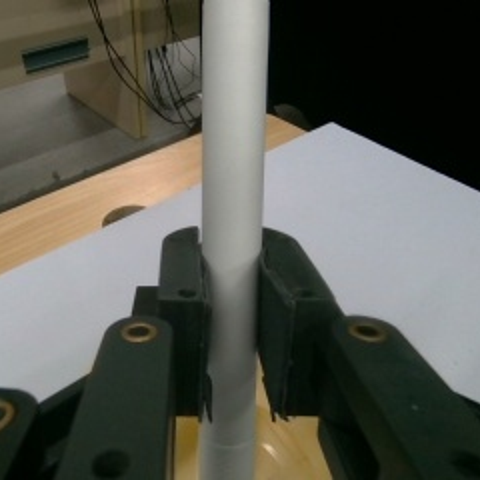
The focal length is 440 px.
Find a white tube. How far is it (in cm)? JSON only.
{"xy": [235, 37], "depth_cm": 8.0}
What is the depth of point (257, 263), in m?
0.09
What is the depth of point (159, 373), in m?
0.06
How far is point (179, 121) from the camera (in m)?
1.80
